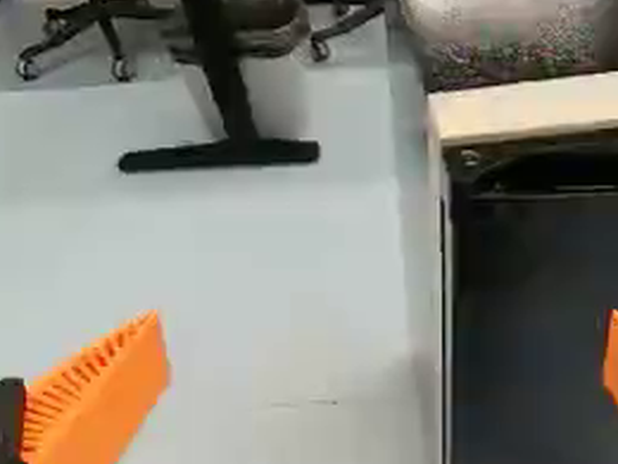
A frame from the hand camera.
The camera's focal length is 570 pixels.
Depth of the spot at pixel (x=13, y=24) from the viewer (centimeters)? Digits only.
235.2
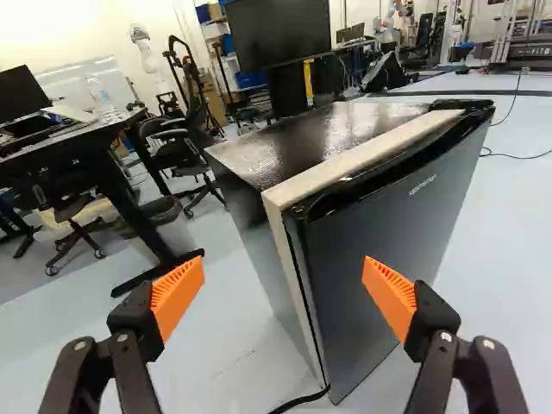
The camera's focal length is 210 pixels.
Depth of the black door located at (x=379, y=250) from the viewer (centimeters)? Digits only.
34.5
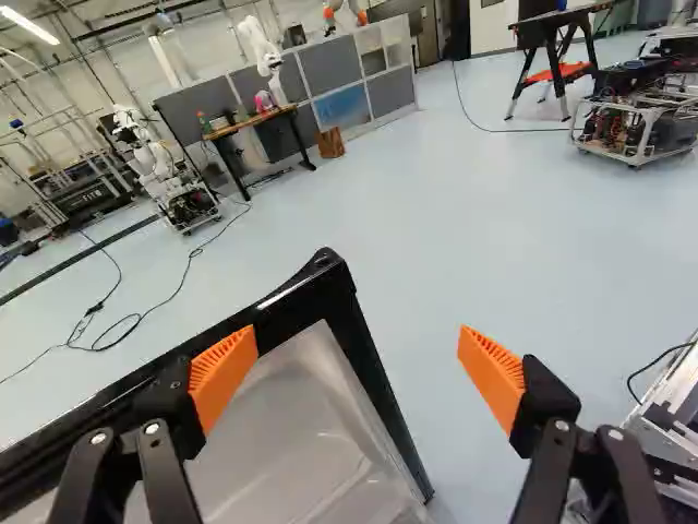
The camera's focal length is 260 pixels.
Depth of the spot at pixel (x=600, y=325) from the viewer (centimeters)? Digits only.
94.9
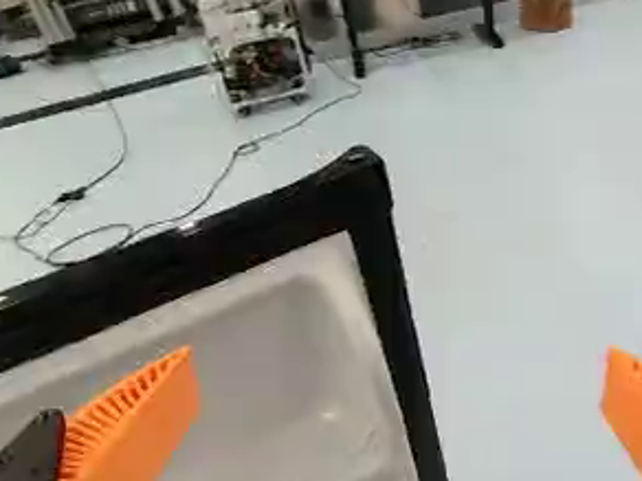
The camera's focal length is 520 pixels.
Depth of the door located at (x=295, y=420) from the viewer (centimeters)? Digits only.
35.4
